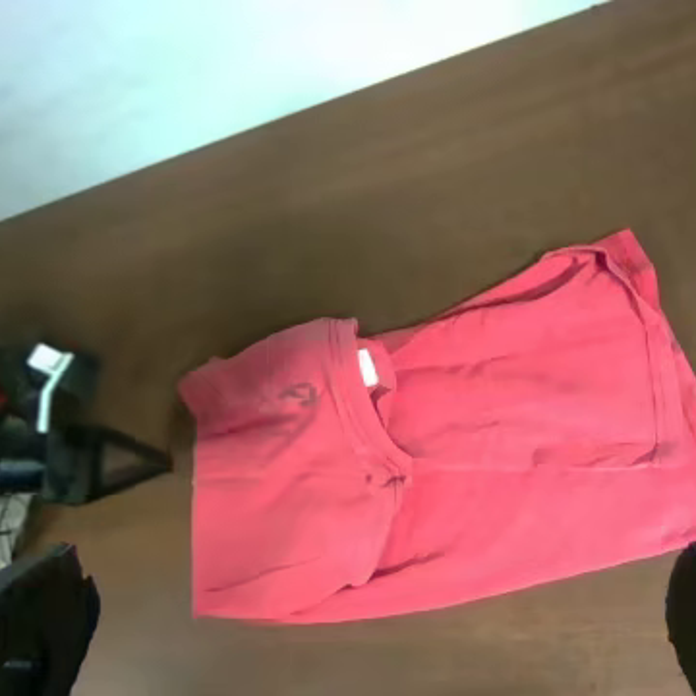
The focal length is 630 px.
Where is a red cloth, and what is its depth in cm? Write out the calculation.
Location: (526, 466)
Opposite edges: (194, 501), (695, 380)
Size in the image = √((695 − 194)² + (501 − 380)²) = 515 px
Physical size ≈ 44.8 cm
Depth = focal length × physical size / size in the image = 630 × 44.8 / 515 = 54.8 cm
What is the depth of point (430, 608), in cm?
50.4
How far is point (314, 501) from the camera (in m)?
0.541
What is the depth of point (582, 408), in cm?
51.0
